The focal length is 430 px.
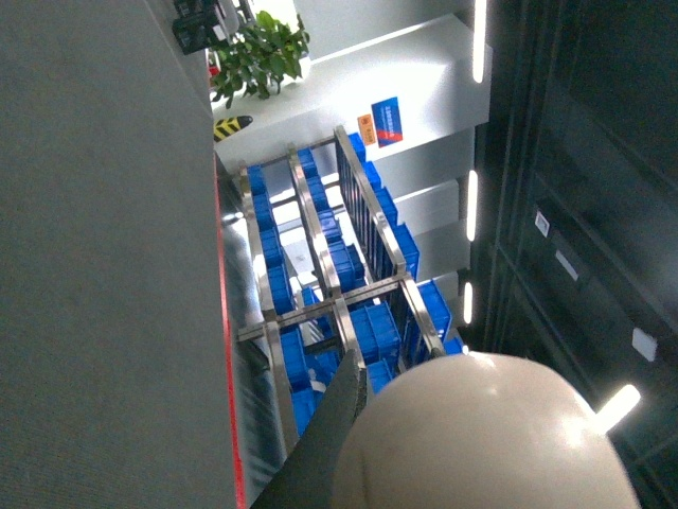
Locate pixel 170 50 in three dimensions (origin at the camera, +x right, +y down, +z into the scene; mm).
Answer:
(-467, -562, 1104)

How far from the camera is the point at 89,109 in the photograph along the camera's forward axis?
1.856 ft

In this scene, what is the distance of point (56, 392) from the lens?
34.4 cm

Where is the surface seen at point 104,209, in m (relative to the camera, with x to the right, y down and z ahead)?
(-0.298, -0.069, 0.518)

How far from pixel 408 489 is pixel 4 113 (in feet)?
1.634

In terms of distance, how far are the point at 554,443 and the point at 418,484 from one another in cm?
2.6

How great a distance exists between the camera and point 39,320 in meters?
0.353

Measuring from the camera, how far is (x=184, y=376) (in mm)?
577

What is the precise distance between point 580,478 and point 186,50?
4.783 ft

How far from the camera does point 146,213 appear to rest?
25.04 inches

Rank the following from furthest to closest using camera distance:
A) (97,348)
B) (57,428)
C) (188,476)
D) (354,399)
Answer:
(188,476)
(97,348)
(57,428)
(354,399)

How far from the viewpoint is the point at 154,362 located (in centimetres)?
51.4

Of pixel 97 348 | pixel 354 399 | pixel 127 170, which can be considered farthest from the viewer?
pixel 127 170

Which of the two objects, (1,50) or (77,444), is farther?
(1,50)

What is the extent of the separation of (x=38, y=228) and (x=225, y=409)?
395 mm

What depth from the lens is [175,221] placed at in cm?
74.0

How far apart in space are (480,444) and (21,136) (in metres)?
0.502

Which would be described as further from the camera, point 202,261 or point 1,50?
point 202,261

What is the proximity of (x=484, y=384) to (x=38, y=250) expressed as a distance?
1.395 ft

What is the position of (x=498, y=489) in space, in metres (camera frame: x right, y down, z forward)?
(0.026, 0.039, 0.074)

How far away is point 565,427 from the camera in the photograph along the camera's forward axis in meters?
0.082

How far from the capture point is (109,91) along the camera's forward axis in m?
0.646
